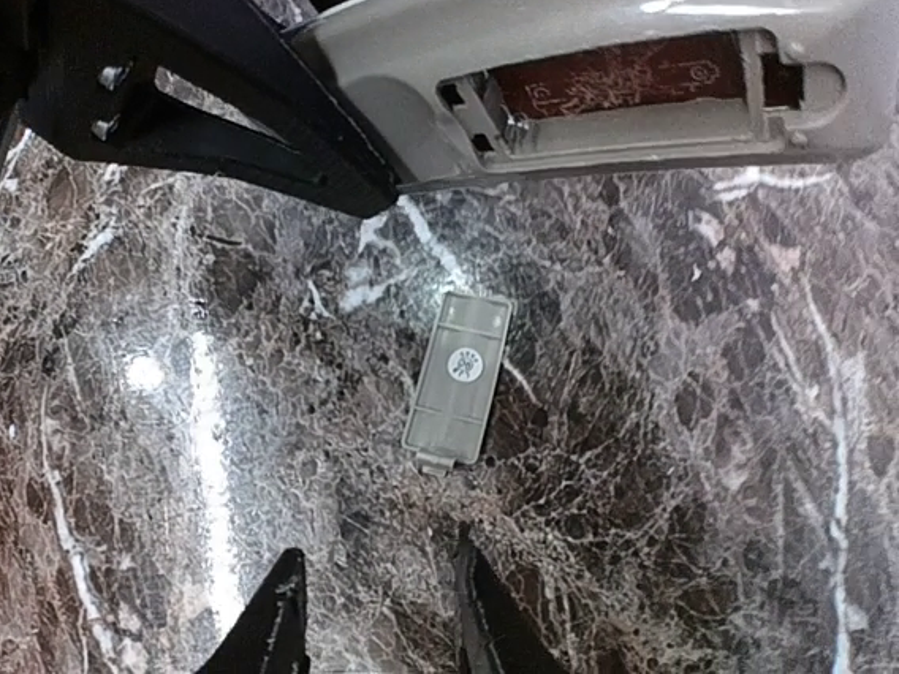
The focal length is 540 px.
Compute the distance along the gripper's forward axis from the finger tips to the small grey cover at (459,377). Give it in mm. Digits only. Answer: 78
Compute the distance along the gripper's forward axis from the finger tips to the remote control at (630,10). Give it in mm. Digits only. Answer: 13
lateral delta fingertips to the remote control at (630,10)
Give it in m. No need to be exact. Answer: 0.04 right
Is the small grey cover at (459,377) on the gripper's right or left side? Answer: right
